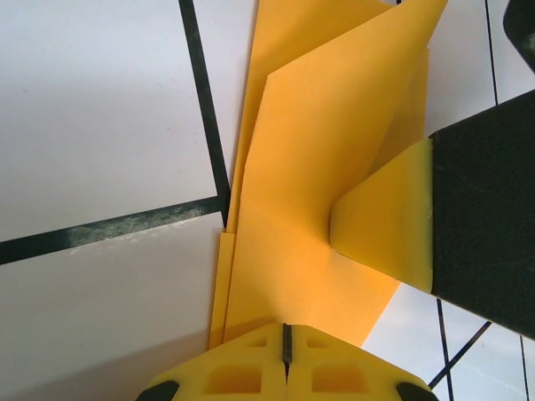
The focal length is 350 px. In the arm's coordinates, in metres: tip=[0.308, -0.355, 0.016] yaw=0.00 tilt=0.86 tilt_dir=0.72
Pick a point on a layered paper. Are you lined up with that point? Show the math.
Layered paper: pixel (310, 178)
Going straight down, the gripper lands at: (270, 336)
Offset right in the image ~ 0.011 m
Offset up in the image ~ 0.046 m
Image right, in the arm's axes = (cos(yaw), sin(yaw)) = (cos(0.00), sin(0.00)) = (1.000, 0.000)
Image up, in the arm's axes = (-sin(yaw), cos(yaw)) = (0.000, 1.000)
Move = offset right * image right + offset up * image up = 0.011 * (1.000, 0.000) + 0.046 * (0.000, 1.000) = (0.011, 0.046) m
Goal = tip + move = (0.308, -0.355) + (0.011, 0.046) = (0.319, -0.309) m
Distance to move = sqrt(0.011**2 + 0.046**2) = 0.047 m
Lined up (within 0.02 m)? 0.047 >= 0.02, so no
